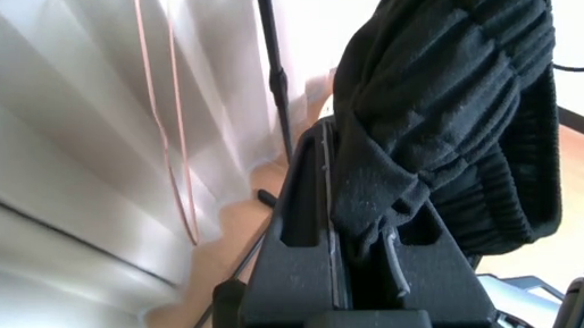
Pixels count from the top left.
is the camera less than 200 cm away from the spot at <11, 301>
True or false?
Answer:
True
Of the spot at <564, 327> and the spot at <50, 299>, which lies nearer to the camera?
Answer:
The spot at <564, 327> is in front.
How far would I have to move to get from the spot at <11, 301> to the spot at <200, 194> in a straight line?
Answer:
I'd say 58.2 cm.
The spot at <200, 194> or the spot at <152, 149>: which one is nearer the camera?
Answer:
It looks like the spot at <152, 149> is nearer.
Tell me the distance from the viewpoint to the spot at <253, 176>.
Answer:
Close to 154.3 cm.
What's the camera's distance to the spot at <290, 35>?
Answer:
That's 119.3 cm.
